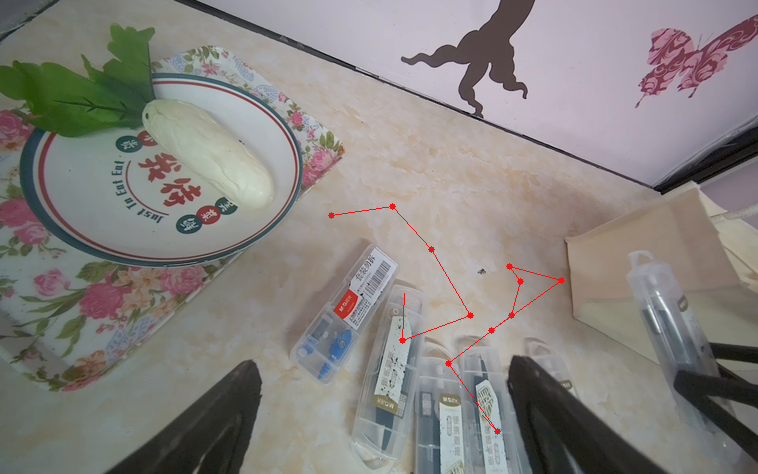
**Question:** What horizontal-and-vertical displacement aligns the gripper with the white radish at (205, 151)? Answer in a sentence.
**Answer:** That's 14 cm to the left and 4 cm up.

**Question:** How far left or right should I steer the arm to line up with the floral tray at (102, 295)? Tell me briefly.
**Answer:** Should be 20 cm to the left.

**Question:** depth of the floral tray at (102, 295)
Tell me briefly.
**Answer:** Maybe 19 cm.

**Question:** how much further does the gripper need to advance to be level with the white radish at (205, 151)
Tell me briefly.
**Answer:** Looks like 16 cm.

